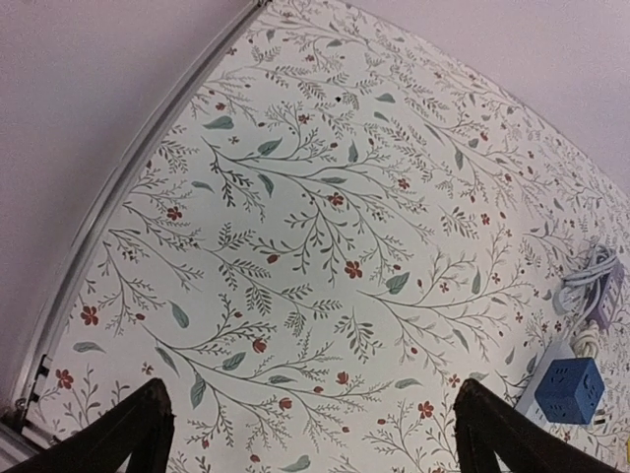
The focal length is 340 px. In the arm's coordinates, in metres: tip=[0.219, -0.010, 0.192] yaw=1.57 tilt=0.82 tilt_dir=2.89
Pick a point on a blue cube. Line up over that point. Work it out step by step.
Blue cube: pixel (569, 391)
Spot straight below the gripper: (254, 368)
Offset right in the image ≈ 0.315 m
Offset up in the image ≈ -0.054 m
Image right, in the arm's axes = (cos(yaw), sin(yaw)) = (cos(1.57), sin(1.57)) = (0.001, 1.000)
Image up, in the arm's axes = (-sin(yaw), cos(yaw)) = (-1.000, 0.001)
Move = offset right × image right + offset up × image up = 0.315 × (0.001, 1.000) + (-0.054) × (-1.000, 0.001) = (0.054, 0.315) m
Target = tip + move = (0.219, -0.010) + (0.054, 0.315) = (0.273, 0.305) m
Length of the move = √(0.054² + 0.315²) = 0.320 m
Lined up to begin with (within 0.02 m)? 0.320 ≥ 0.02, so no
